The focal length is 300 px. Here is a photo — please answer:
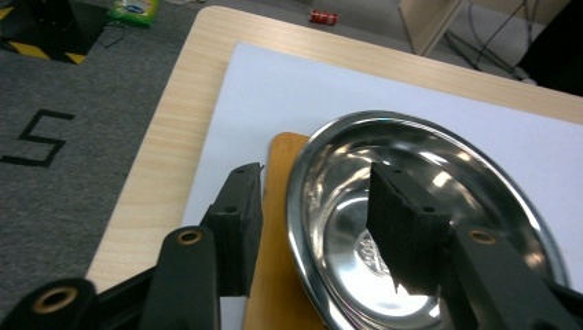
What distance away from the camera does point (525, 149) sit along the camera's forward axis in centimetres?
26.8

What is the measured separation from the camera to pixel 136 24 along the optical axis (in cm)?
122.8

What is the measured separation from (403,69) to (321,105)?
0.500ft

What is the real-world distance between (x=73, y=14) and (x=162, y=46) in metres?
0.332

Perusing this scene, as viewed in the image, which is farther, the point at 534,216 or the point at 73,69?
the point at 73,69

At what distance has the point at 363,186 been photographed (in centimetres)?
18.3

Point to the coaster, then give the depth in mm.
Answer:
(282,274), 155 mm

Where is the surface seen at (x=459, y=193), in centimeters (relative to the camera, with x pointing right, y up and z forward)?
(10.0, -1.6, 17.6)

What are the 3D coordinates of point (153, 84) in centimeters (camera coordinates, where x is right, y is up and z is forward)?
(-50.0, 29.5, 108.0)

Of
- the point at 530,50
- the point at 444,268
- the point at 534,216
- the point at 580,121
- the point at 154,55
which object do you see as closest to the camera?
the point at 444,268

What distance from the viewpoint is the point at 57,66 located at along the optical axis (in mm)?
1016

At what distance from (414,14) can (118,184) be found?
1776 millimetres

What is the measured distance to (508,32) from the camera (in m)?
2.057

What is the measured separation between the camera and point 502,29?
205.2 cm

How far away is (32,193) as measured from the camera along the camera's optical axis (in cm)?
77.3

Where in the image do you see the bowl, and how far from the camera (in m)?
[347,238], 0.171 m

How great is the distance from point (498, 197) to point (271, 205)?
127 millimetres

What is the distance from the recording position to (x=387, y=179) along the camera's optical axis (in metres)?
0.092

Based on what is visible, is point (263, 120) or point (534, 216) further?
point (263, 120)
